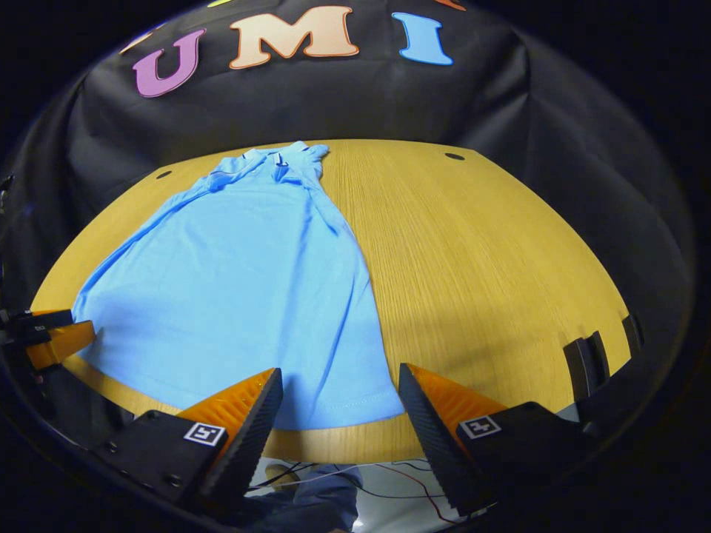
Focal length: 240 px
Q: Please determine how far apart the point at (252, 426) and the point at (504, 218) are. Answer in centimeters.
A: 41.1
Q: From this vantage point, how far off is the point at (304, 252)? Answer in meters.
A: 0.247
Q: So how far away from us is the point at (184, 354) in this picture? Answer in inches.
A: 5.9
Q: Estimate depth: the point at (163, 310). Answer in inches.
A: 7.0
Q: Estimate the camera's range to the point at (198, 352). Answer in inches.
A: 6.0
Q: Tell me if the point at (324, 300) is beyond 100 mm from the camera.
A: Yes
